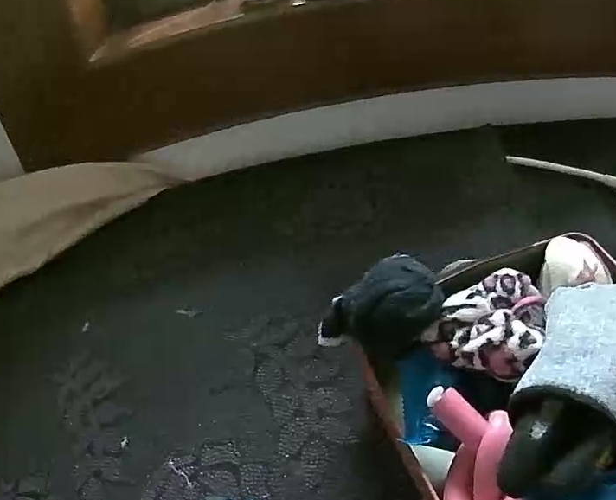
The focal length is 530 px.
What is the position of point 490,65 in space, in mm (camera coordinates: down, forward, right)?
(-193, 496, 172)

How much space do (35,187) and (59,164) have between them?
37 mm

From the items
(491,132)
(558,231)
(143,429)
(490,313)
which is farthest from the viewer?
(491,132)

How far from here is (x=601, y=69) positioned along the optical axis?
0.498 metres

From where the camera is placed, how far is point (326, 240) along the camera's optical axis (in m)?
0.447

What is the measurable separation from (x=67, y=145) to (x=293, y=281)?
29.0 centimetres

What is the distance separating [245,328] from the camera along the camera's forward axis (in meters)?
0.396

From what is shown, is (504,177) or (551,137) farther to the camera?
(551,137)

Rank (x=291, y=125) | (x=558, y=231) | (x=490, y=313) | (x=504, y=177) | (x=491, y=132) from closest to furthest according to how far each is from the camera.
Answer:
(x=490, y=313)
(x=558, y=231)
(x=504, y=177)
(x=491, y=132)
(x=291, y=125)

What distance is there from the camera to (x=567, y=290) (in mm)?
230

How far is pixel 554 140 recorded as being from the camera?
509mm

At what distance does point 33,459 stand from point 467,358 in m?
0.332

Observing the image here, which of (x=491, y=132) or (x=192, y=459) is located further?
(x=491, y=132)

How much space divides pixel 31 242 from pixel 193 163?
0.185 m

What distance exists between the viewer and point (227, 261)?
453 mm

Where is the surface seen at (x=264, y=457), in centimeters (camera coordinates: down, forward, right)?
(12.8, 31.8, -3.1)

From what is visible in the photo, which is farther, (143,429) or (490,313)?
(143,429)

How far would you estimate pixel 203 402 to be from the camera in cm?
35.7

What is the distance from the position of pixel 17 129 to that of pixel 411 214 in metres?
0.403

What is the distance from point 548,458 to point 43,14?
0.510 m

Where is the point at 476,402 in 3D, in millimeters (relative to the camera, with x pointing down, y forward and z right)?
(75, 244, 82)

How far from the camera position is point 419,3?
44.9 cm

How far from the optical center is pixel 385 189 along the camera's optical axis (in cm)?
48.2
